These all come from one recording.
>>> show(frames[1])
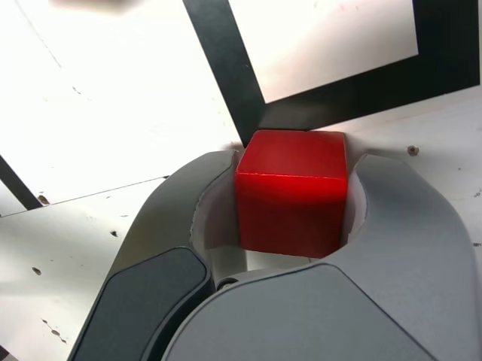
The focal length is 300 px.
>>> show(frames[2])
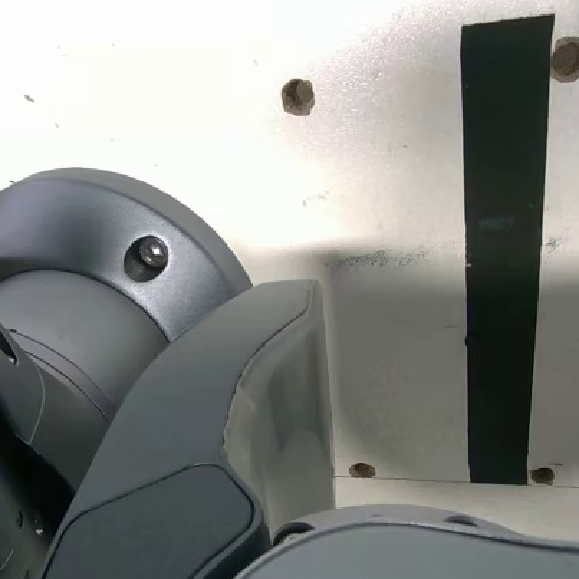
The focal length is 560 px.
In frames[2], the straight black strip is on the right.
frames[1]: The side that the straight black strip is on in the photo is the left.
